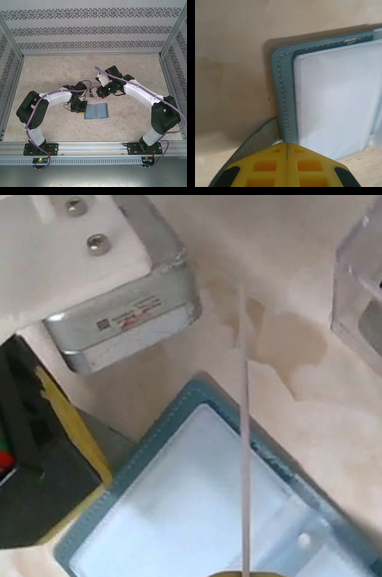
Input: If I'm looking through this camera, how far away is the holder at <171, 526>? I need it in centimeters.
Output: 23.4
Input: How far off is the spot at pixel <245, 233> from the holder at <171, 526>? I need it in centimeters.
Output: 12.3
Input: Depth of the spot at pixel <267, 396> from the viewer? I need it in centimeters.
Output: 22.8
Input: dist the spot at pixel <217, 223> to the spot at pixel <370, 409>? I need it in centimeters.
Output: 10.1
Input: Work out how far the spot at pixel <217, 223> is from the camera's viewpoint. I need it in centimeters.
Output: 24.5
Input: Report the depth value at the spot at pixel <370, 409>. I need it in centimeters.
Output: 21.0
